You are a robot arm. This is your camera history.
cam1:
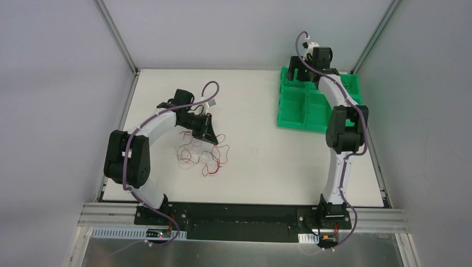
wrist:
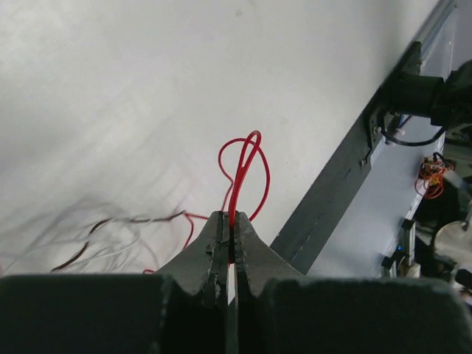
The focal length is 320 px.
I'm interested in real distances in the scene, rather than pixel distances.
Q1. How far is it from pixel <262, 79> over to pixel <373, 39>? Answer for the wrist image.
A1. I get 23.1 centimetres.

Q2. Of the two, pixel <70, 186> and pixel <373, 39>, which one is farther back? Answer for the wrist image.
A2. Pixel <373, 39>, it's more distant.

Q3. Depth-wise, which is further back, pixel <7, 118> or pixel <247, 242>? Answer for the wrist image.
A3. Probably pixel <7, 118>.

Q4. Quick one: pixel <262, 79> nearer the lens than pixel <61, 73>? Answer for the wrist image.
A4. no

